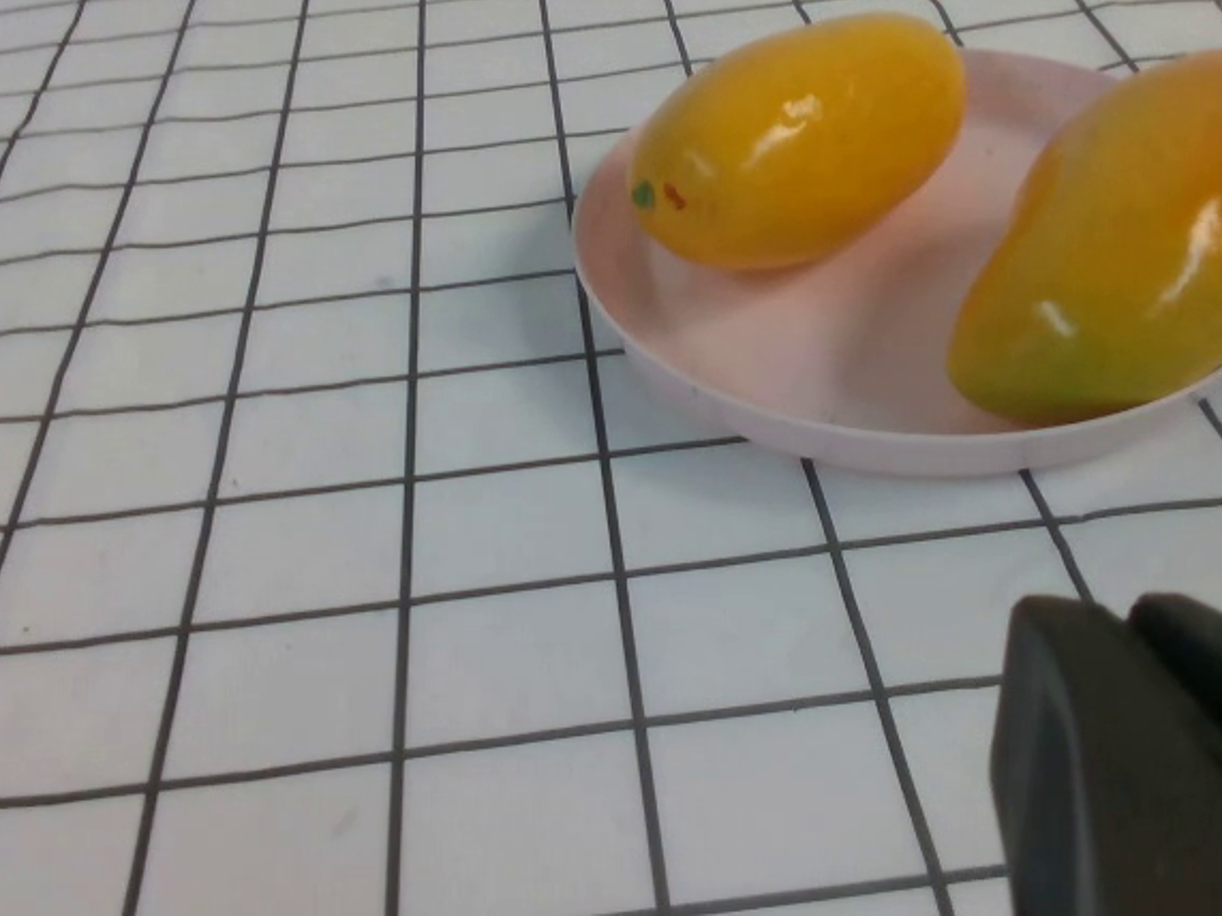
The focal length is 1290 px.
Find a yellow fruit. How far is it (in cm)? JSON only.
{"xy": [801, 135], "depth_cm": 31.8}
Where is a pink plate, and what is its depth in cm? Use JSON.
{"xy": [816, 360], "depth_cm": 33.5}
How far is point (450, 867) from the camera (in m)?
0.239
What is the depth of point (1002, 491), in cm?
29.6
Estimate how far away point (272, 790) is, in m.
0.256
